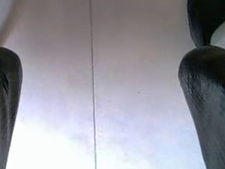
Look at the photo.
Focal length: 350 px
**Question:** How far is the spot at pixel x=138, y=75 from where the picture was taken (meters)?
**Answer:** approximately 0.687 m

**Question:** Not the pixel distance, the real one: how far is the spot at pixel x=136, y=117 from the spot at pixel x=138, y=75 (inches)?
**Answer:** approximately 3.4 in

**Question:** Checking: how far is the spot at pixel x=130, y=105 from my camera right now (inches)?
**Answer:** approximately 27.7 in

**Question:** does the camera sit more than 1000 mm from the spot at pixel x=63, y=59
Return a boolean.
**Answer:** false

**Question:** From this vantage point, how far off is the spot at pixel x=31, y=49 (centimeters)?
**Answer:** approximately 70.1 cm

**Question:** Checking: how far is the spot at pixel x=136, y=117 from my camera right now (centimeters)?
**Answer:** approximately 70.9 cm

